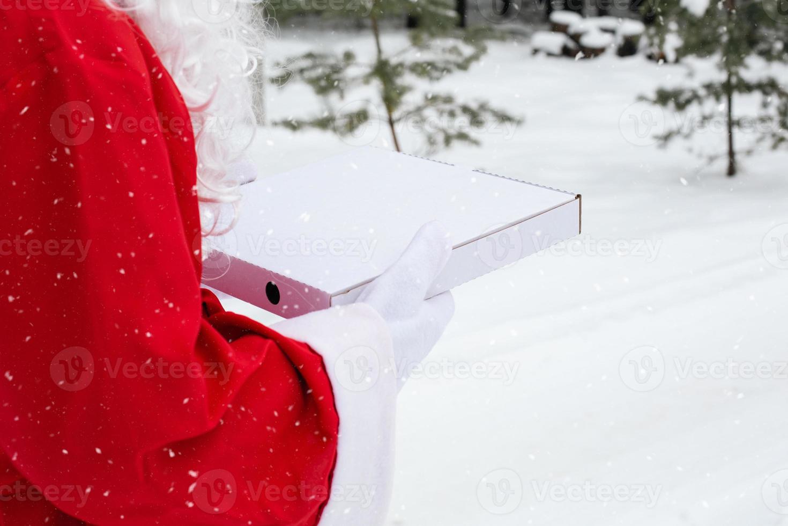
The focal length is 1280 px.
**Question:** Range to the white mitten at (411, 295) in m?
**Answer:** About 1.17 m

**Question:** Distance from the white mitten at (411, 295) to the pizza box at (376, 225) in m?
**Answer:** About 0.15 m

**Question:** Could you estimate how far the pizza box at (376, 225) is from the camera in m?
**Answer:** About 1.31 m

